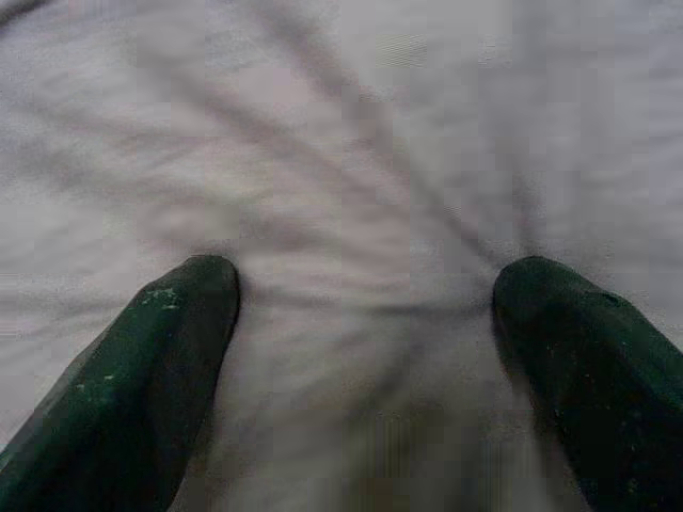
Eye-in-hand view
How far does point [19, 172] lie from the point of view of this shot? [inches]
It's about 4.1 inches away.
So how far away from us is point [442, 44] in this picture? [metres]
That's 0.103 metres.
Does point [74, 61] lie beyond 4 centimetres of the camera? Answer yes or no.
Yes
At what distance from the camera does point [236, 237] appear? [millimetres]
Approximately 101 millimetres.
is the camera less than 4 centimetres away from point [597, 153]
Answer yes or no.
No
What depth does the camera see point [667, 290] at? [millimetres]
It's about 94 millimetres away.
